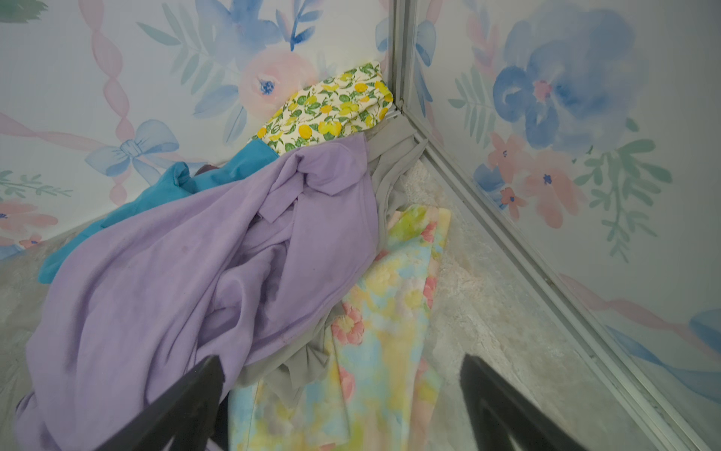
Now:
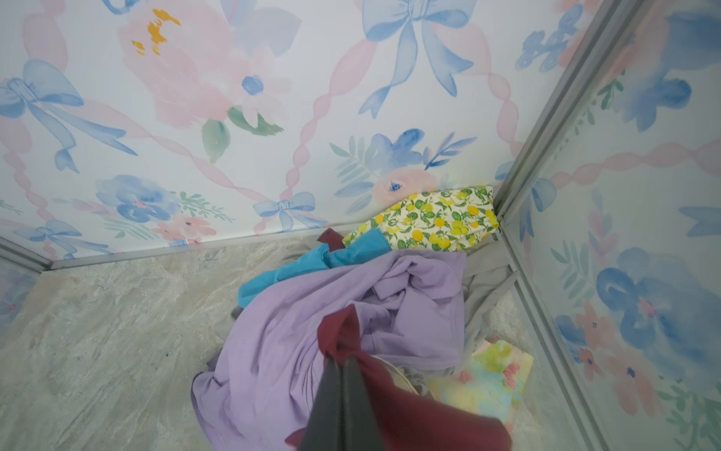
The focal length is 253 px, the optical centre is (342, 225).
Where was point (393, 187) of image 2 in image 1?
[265, 88]
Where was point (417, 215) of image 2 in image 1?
[301, 111]
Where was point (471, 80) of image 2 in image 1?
out of view
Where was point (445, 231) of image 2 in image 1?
[334, 115]
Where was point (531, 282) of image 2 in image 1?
[444, 152]
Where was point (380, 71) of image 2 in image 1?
out of view
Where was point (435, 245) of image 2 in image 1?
[327, 134]
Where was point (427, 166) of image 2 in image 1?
[291, 43]
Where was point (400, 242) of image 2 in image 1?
[288, 146]
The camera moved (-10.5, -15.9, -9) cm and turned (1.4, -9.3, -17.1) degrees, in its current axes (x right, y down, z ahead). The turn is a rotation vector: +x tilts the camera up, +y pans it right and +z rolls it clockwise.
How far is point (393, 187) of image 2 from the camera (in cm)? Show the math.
Match in image 1: (265, 88)
Lens distortion: small, but non-square pixels can throw off triangulation
Estimated depth ≈ 55.7 cm
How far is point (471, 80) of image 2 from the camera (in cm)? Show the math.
Match in image 1: out of view, so can't triangulate
Estimated depth ≈ 38.5 cm
